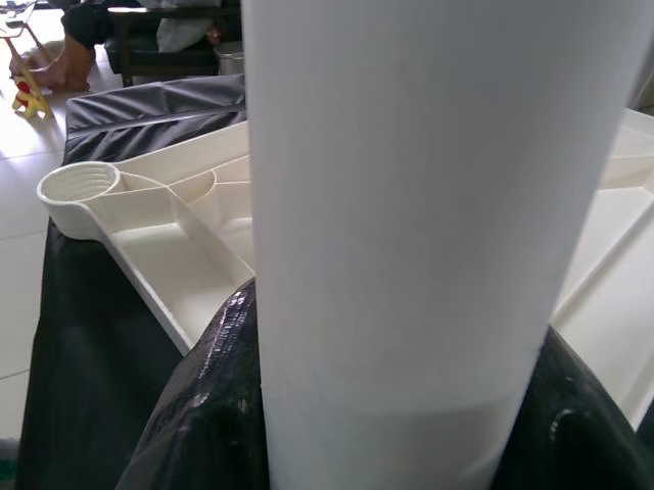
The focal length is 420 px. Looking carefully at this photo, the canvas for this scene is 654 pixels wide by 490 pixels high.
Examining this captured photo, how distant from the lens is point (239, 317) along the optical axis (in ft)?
0.223

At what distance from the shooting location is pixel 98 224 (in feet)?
0.833

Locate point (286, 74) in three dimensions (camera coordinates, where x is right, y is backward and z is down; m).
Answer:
(-0.005, -0.050, -0.020)

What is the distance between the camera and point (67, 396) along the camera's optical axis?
200 mm

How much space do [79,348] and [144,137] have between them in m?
0.252

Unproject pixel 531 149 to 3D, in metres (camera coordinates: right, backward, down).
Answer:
(0.024, -0.048, -0.010)

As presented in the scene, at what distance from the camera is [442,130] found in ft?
0.151

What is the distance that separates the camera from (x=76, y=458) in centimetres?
18.1

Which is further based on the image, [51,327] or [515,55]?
[51,327]

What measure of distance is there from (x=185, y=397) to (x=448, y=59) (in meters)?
0.055

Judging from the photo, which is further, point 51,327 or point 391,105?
point 51,327

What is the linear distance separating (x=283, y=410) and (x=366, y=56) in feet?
0.154

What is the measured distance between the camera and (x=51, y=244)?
0.269 m

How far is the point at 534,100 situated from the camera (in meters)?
0.046

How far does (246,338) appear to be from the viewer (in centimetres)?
6.5

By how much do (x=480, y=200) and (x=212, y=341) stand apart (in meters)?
0.045

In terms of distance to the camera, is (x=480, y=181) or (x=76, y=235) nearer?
(x=480, y=181)

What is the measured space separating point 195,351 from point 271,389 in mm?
15

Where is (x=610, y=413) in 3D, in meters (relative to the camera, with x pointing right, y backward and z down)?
(0.040, -0.058, 0.025)

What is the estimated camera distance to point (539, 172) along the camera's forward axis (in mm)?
49
